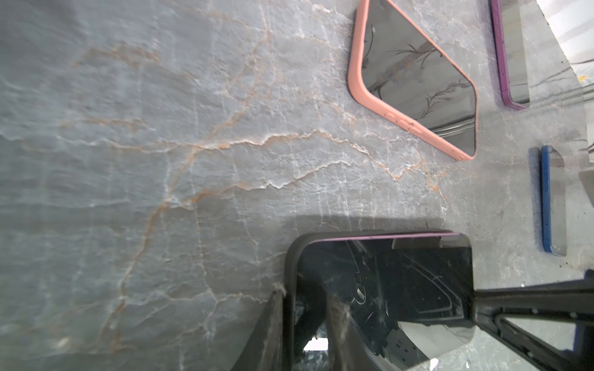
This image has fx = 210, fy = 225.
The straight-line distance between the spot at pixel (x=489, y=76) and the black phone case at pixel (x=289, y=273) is 31.3 cm.
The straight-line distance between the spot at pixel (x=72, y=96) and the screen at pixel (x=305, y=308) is 11.6 cm.
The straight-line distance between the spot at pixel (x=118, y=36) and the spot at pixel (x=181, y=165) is 5.0 cm.
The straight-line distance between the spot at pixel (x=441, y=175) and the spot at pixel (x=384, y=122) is 7.4 cm.
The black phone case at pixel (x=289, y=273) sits 9.4 cm from the camera.
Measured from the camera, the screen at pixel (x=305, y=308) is 9.2 cm away.
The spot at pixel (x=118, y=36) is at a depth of 7.9 cm.
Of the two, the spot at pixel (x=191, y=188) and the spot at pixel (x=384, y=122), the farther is the spot at pixel (x=384, y=122).
